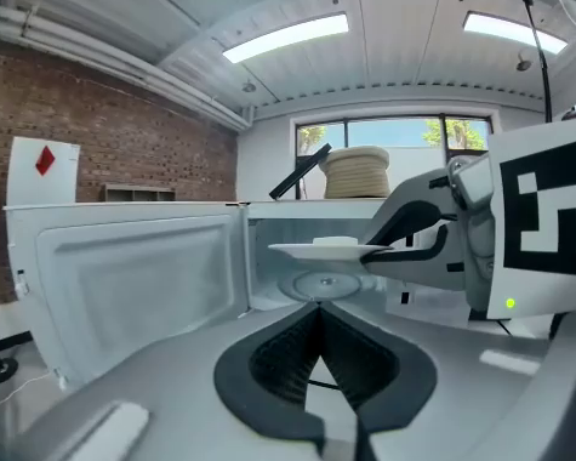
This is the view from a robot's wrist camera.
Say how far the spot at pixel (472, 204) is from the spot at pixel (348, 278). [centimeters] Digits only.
38

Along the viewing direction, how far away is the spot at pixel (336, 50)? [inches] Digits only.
57

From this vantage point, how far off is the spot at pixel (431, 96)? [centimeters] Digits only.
171

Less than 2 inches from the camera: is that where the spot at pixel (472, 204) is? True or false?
False

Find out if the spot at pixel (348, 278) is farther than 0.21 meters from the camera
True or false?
True

